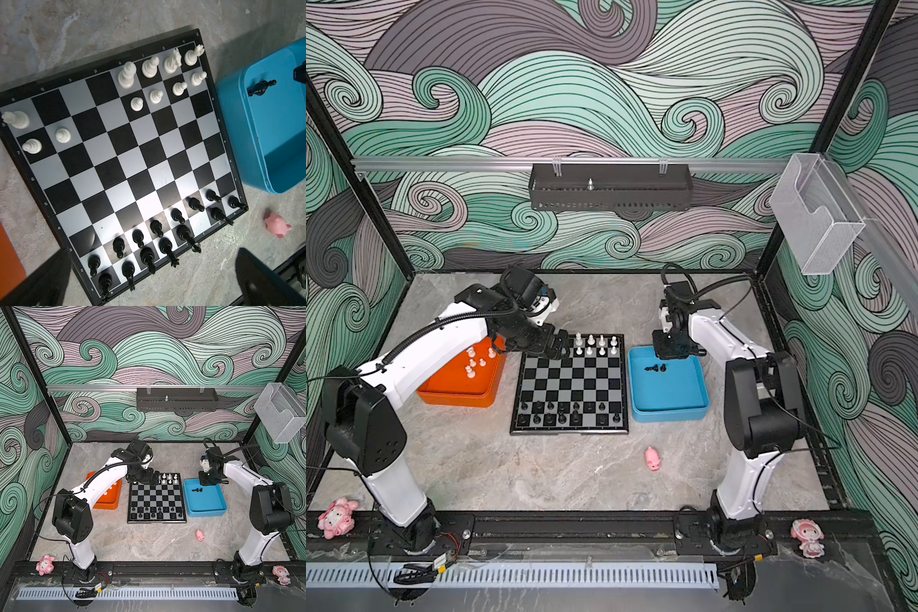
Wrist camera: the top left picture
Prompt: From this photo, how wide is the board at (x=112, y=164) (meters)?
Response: Around 0.277 meters across.

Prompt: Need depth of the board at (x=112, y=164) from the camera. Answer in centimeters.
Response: Looks like 22.6 centimeters.

